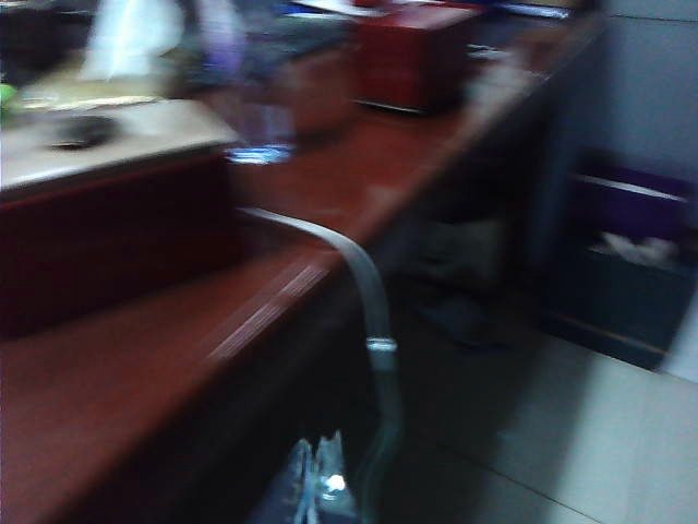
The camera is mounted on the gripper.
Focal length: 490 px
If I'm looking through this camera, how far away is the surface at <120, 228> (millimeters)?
291 mm
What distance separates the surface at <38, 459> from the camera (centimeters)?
22 cm
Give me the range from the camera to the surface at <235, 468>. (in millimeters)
299 mm
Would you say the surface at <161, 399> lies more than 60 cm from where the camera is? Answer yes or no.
No
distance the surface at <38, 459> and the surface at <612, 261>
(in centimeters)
123 cm
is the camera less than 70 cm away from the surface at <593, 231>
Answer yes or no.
No
